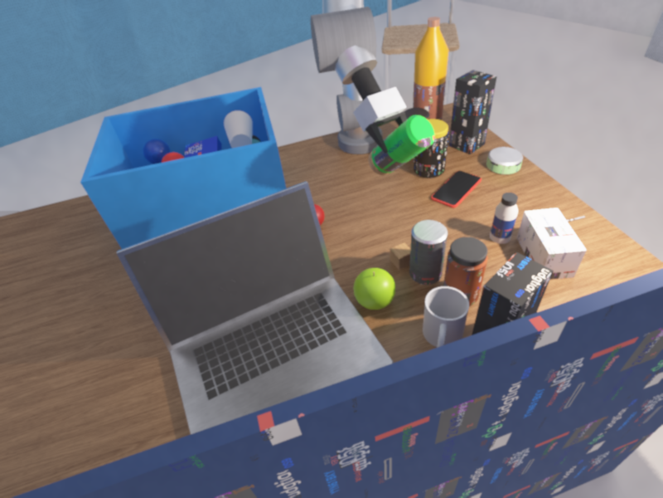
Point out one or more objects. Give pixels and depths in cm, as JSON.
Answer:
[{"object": "jar", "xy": [434, 153], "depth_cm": 104.1}, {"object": "ball", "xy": [156, 150], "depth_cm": 104.8}, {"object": "can", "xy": [504, 160], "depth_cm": 106.3}]

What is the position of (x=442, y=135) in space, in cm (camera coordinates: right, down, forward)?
(27.2, -27.6, 101.6)

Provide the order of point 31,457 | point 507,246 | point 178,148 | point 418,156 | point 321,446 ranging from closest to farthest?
point 321,446
point 31,457
point 507,246
point 418,156
point 178,148

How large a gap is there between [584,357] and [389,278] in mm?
344

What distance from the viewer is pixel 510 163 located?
3.456 feet

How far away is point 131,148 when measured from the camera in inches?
43.55

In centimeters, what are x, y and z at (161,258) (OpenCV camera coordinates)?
(-29.1, 1.6, 71.2)

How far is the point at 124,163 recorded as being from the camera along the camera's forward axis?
1082 millimetres

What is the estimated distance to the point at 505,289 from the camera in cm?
60.3

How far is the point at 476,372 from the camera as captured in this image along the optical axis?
44.3cm

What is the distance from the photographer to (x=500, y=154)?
108.3 centimetres

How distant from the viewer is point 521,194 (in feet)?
3.33

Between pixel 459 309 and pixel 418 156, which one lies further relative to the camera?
pixel 418 156

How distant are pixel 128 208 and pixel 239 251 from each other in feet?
1.03

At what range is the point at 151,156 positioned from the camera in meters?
1.05

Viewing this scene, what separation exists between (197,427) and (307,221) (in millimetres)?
399

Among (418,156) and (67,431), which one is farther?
(418,156)

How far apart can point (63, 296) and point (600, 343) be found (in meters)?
1.00
